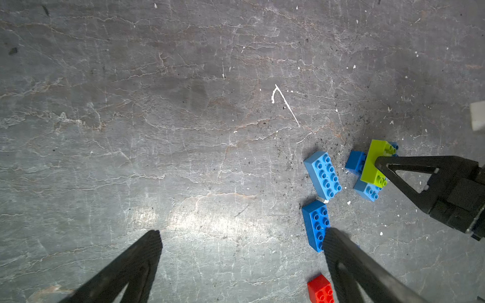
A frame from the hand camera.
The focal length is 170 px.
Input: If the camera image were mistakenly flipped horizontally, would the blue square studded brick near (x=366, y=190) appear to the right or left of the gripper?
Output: Left.
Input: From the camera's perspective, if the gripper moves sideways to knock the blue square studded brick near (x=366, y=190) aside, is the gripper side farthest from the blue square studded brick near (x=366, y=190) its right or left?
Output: Left.
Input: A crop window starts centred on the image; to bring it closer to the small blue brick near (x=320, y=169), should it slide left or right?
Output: Right.
